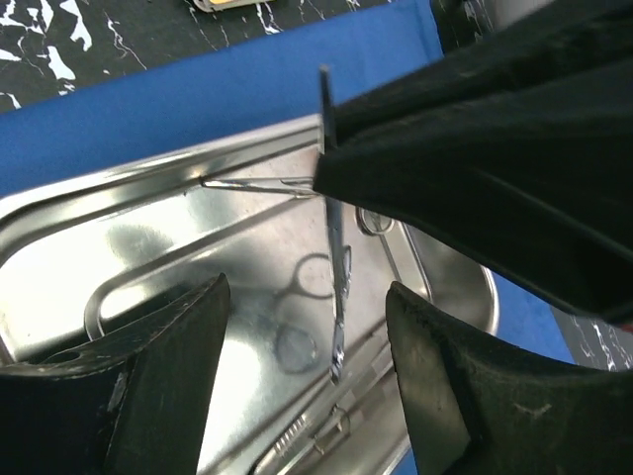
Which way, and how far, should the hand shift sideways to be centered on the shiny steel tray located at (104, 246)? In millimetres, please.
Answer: From here, 79 mm to the left.
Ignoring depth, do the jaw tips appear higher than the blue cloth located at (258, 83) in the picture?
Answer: No.
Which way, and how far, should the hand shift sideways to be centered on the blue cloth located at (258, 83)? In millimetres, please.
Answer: From here, 26 mm to the left.
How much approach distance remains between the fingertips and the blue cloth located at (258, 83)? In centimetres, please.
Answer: The blue cloth located at (258, 83) is 11.7 cm ahead.
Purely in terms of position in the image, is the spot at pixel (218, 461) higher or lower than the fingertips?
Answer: In the image, the spot at pixel (218, 461) appears lower than the fingertips.
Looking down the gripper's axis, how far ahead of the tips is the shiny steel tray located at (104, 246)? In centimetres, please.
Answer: 1.4 cm.
